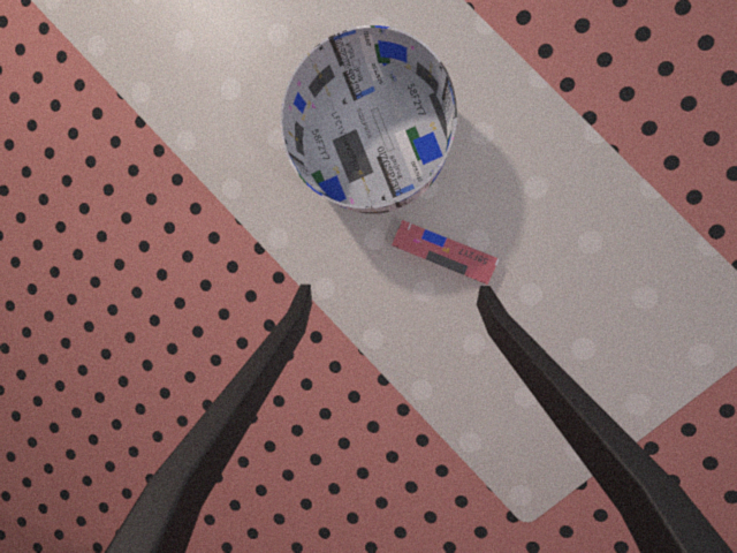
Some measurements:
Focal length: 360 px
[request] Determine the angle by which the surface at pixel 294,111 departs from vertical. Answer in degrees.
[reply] about 1°
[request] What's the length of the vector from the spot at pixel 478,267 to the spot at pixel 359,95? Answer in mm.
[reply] about 162 mm
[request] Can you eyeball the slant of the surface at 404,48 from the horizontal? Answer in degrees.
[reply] about 89°
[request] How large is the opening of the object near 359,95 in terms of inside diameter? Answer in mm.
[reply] about 115 mm
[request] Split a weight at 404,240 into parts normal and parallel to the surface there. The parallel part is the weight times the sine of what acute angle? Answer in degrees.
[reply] about 0°
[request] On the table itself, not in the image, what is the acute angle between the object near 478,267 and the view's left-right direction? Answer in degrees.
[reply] about 22°
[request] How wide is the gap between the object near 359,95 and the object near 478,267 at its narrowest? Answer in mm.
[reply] about 9 mm
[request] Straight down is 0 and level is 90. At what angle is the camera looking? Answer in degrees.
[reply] about 8°
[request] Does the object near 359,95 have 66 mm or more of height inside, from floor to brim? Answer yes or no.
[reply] no
